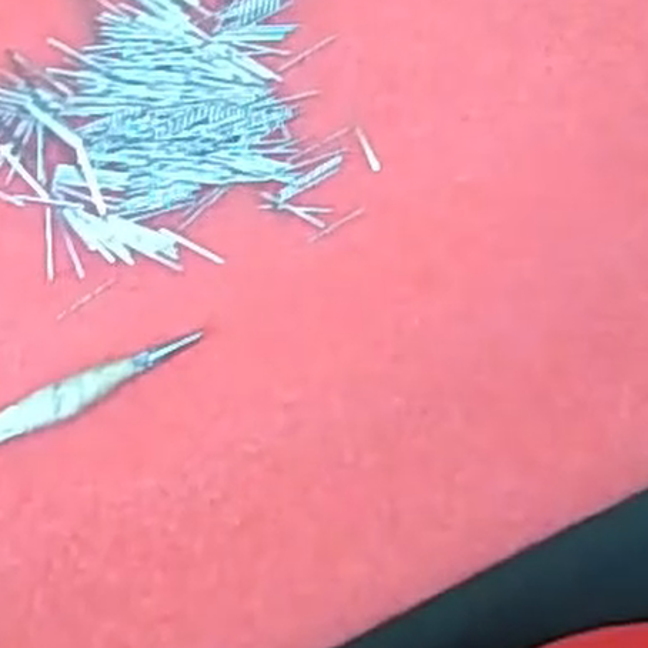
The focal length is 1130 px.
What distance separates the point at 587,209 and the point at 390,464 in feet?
0.316

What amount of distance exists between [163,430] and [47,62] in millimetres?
117

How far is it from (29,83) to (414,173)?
121 mm

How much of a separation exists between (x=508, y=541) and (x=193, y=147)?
14.8 cm

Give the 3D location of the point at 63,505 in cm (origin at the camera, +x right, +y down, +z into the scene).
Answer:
(-7.6, 5.2, 33.6)

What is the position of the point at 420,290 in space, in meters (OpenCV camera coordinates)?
(0.029, -0.011, 0.343)

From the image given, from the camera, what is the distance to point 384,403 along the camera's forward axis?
13.49 inches

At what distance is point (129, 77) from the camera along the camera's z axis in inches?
13.26

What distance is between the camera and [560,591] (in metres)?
0.350

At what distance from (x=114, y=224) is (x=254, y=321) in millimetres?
51

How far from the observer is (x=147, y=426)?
33.8 centimetres

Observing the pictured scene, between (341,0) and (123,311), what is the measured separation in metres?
0.117

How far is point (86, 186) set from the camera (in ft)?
1.105

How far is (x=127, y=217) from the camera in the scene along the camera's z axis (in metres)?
0.337

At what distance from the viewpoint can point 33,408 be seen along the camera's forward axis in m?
0.327

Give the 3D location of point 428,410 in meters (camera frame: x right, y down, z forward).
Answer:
(0.030, 0.025, 0.343)

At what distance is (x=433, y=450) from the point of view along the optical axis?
1.129 ft

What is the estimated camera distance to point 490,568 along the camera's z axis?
34.7 cm
